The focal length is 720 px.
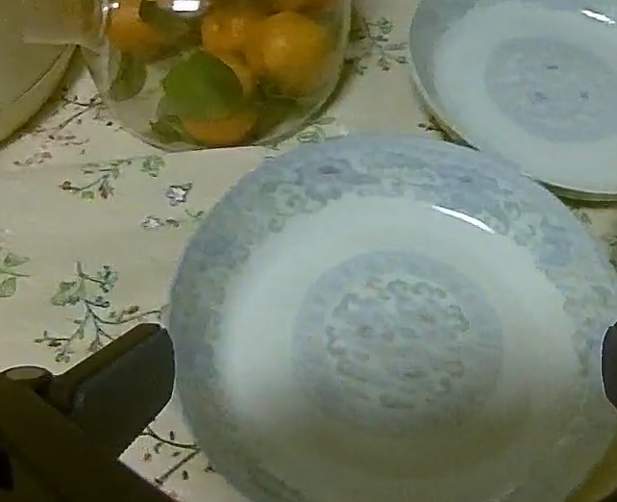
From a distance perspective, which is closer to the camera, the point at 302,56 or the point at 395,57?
the point at 302,56

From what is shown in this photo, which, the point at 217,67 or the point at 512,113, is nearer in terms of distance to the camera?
the point at 217,67

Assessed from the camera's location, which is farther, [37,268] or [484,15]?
[484,15]

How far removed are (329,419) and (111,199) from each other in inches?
5.50

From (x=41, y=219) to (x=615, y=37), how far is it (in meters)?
0.341

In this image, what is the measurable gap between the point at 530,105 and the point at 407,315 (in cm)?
14.8

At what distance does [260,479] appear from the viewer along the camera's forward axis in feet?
0.815

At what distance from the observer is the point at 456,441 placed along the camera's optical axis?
0.258 meters

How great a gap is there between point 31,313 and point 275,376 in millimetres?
107

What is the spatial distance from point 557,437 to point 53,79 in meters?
0.291

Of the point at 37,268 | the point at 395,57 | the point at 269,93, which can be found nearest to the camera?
the point at 37,268

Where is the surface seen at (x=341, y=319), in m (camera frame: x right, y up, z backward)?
(0.013, -0.028, -0.287)

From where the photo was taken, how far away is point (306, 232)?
309mm

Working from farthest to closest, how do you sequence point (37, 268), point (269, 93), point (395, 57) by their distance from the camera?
point (395, 57), point (269, 93), point (37, 268)

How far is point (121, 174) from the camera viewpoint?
0.323 meters

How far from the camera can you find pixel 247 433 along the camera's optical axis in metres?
0.260

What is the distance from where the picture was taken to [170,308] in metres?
0.286

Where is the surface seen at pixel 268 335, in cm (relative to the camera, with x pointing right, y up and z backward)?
(-1.6, -3.3, -28.3)

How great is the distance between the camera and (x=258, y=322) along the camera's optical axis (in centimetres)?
28.6

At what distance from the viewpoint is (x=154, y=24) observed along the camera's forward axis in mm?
301

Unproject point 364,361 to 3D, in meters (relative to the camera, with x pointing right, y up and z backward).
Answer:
(0.021, -0.043, -0.277)

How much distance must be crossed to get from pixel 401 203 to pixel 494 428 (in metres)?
0.111

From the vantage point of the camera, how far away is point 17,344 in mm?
279
